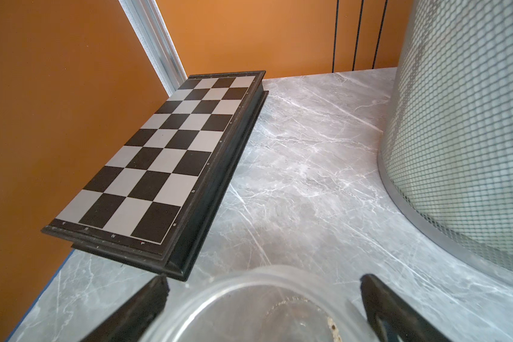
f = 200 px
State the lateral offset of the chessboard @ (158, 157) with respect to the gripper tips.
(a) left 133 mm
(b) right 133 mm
a
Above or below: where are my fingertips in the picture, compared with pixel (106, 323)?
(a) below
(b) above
b
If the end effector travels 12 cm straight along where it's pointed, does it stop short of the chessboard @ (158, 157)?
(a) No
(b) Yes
b
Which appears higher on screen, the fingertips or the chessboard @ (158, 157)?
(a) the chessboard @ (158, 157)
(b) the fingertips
a
